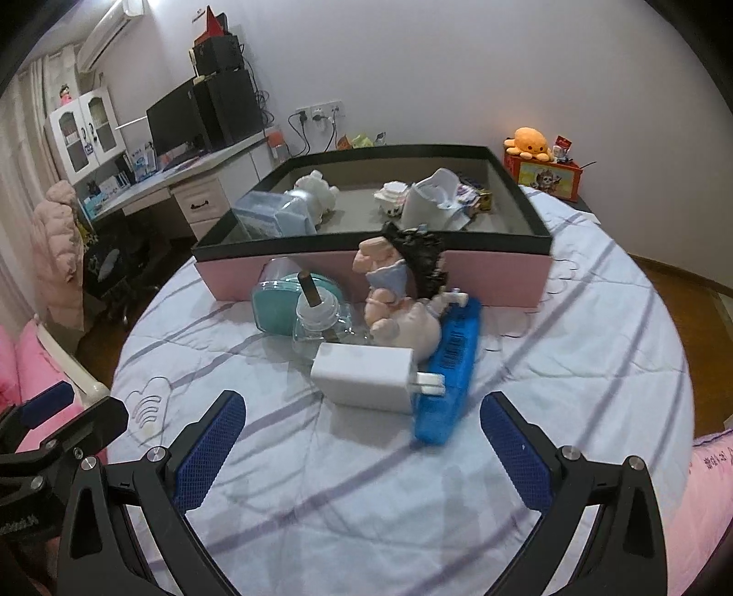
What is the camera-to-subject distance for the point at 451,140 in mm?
1067

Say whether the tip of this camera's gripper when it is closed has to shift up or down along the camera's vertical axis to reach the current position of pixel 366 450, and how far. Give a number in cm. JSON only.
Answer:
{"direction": "down", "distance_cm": 3.5}

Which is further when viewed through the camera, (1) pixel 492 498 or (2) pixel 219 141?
(2) pixel 219 141

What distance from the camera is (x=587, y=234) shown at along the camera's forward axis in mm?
231

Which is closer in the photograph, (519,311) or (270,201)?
(519,311)

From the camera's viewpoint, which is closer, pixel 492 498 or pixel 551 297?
pixel 492 498

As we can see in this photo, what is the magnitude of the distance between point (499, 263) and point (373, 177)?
257mm

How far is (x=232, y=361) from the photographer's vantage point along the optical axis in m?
0.192

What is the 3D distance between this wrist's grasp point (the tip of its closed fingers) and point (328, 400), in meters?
0.041

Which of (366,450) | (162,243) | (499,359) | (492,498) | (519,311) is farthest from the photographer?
(162,243)

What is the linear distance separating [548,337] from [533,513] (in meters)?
0.116

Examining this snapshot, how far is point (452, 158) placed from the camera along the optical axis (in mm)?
316

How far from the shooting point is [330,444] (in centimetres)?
14.3

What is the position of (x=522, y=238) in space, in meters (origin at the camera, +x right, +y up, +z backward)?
(0.100, 0.047, -0.150)

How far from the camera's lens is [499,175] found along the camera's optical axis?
10.08 inches

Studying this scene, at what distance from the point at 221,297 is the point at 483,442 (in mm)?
241

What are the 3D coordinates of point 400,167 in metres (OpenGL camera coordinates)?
(0.052, 0.197, -0.340)

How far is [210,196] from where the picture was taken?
0.973 meters

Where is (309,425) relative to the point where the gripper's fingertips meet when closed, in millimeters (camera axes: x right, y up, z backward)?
(-31, -27, -23)

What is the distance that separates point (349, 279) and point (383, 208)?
0.414 ft

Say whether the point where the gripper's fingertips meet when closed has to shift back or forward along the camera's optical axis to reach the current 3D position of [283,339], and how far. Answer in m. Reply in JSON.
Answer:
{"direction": "forward", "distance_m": 0.071}

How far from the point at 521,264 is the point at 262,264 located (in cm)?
18.4

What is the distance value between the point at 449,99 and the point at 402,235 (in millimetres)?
1253

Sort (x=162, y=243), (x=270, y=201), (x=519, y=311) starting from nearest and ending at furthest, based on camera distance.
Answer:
(x=519, y=311) → (x=270, y=201) → (x=162, y=243)

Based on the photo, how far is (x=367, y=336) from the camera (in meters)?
0.156

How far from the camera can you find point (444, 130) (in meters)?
1.044

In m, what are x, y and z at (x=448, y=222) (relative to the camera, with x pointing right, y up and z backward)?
(0.074, 0.078, -0.223)
